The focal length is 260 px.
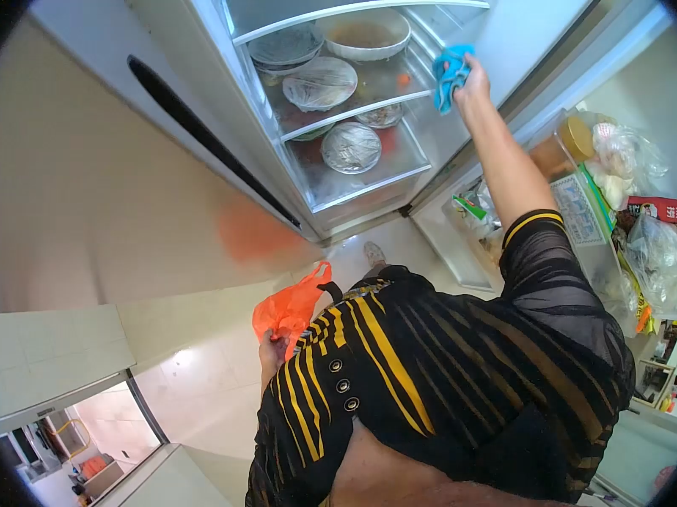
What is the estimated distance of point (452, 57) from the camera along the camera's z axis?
33.2 cm

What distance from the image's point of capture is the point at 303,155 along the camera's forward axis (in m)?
0.900

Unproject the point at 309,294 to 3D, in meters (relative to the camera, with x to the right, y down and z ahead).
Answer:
(-0.096, 0.135, 0.841)

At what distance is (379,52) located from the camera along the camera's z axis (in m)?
0.459

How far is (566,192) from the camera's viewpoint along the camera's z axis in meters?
0.261

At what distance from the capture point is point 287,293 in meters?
0.846

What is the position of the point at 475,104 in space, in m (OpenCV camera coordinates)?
(0.212, -0.231, 0.314)

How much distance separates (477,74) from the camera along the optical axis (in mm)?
301

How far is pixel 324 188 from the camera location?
0.879 metres

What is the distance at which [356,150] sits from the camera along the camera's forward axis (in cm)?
78.0

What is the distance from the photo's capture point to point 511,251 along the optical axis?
0.278 metres
